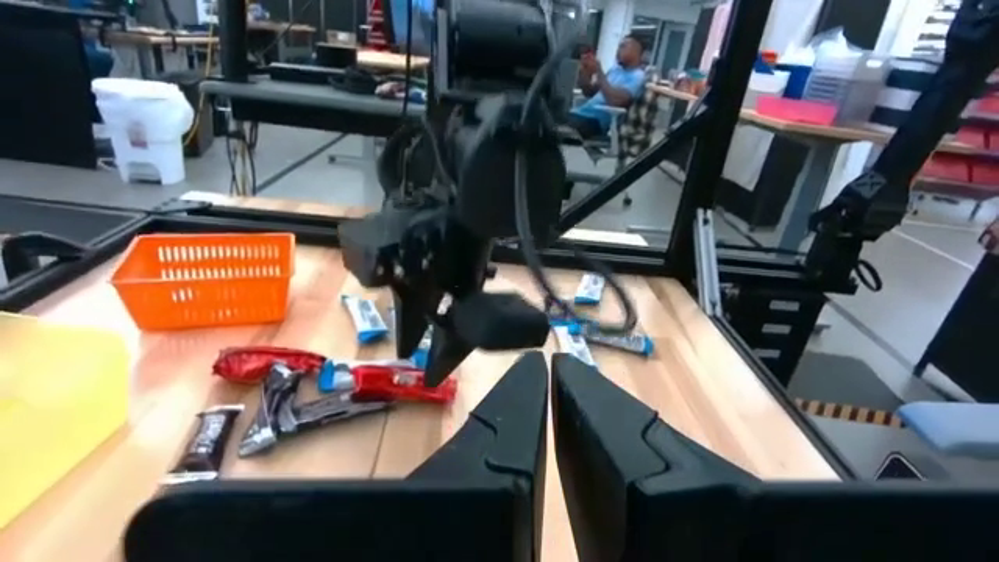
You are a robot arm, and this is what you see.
Operator: Left or right: where is the yellow tray at (64, 364) relative to the jaws? Answer in a sentence.
Robot: For the yellow tray at (64, 364), it's left.
Operator: Tool tip moves 33 cm along its heading. Still short of the yellow tray at (64, 364) afterwards? Write 1 for yes and 0 for no.
Robot: 0
